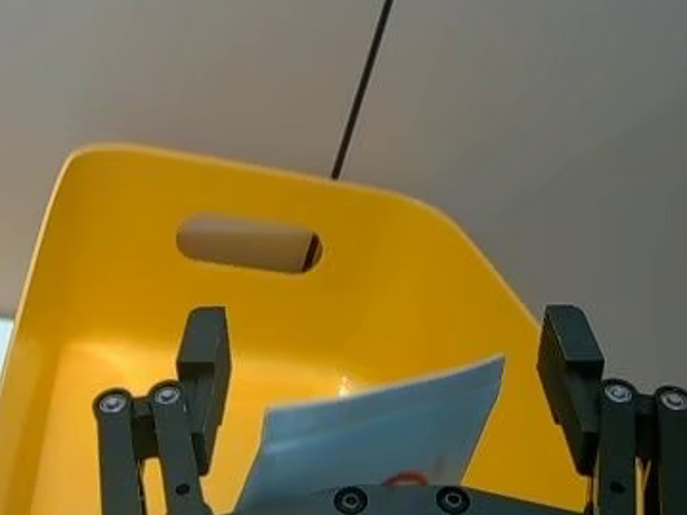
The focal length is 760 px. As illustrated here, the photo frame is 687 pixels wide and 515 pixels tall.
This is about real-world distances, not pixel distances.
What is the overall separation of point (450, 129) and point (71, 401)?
0.786 feet

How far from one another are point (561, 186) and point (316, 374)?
180 mm

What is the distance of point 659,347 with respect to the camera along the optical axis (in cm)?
51.7

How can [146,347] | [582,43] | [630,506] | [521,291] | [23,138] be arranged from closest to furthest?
[630,506]
[23,138]
[582,43]
[146,347]
[521,291]

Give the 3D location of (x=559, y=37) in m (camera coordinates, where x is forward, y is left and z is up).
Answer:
(0.392, -0.115, 0.118)

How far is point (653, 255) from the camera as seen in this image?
477 millimetres

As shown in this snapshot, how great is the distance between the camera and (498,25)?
15.07 inches

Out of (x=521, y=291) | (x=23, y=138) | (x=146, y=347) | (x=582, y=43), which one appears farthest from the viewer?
(x=521, y=291)

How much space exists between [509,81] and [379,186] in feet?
0.299

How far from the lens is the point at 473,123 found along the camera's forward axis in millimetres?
409

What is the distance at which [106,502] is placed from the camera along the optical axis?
134mm

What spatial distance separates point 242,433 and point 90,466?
0.078 metres

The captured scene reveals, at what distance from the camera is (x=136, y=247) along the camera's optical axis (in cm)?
39.5

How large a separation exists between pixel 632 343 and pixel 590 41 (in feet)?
0.712

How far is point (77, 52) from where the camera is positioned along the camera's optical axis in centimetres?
35.2

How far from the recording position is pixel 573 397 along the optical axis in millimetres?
152

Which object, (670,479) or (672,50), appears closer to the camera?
(670,479)

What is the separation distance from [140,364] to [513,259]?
226mm

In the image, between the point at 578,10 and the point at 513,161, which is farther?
the point at 513,161

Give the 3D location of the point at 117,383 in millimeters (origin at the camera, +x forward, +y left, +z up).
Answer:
(398, 117, -65)

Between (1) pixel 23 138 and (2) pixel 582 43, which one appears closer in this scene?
(1) pixel 23 138

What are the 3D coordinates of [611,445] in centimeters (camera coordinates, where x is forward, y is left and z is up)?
(14.1, -4.9, -3.4)

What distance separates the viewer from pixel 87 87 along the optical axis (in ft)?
1.185
